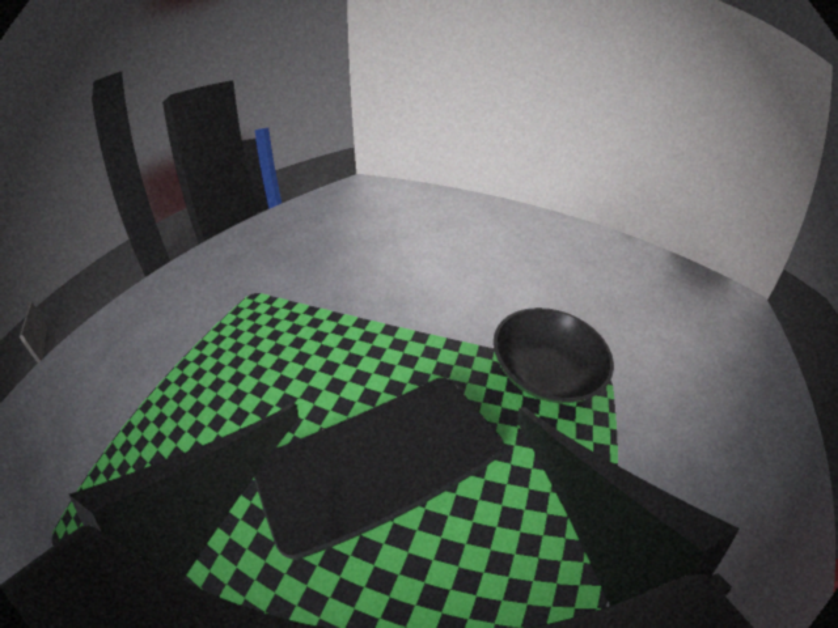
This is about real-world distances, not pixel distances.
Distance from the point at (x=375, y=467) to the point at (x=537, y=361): 14.2 cm
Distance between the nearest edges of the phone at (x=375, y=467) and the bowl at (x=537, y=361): 2.9 cm
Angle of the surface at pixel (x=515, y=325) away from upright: 33°
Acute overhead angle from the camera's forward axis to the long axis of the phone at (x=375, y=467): 60°
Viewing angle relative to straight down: 50°
